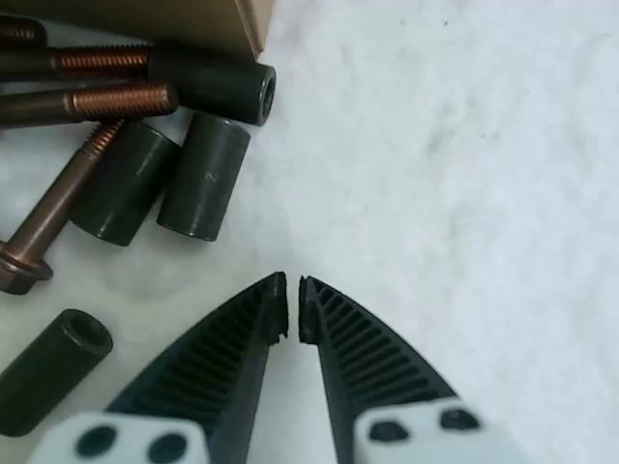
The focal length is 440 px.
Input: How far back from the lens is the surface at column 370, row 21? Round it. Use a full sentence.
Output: From where the picture was taken, the surface at column 370, row 21 is about 14 cm away.
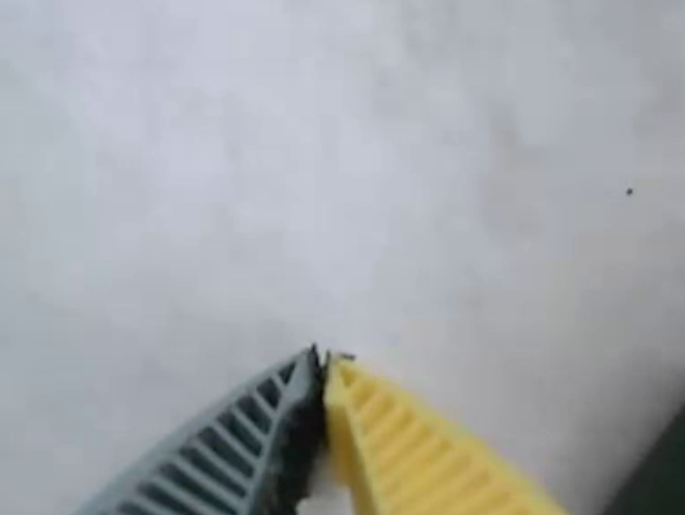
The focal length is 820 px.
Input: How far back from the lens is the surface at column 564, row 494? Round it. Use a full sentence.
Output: From where the picture was taken, the surface at column 564, row 494 is about 13 cm away.
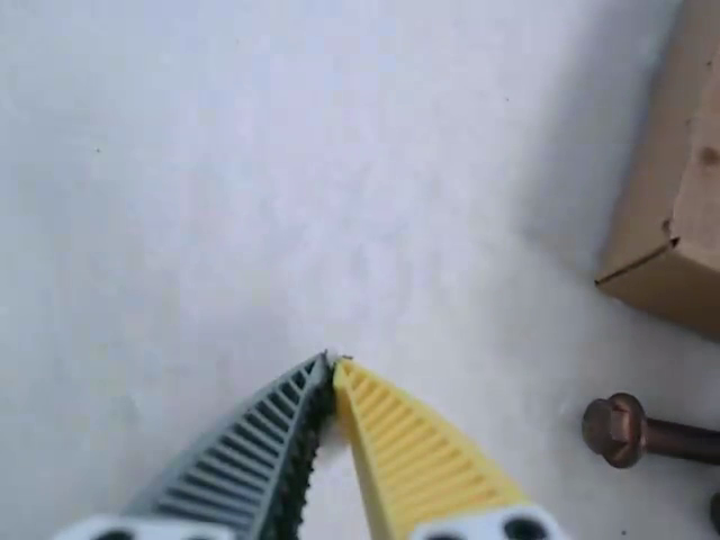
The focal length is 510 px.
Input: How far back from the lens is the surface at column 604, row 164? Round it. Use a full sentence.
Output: From where the picture was taken, the surface at column 604, row 164 is about 17 cm away.
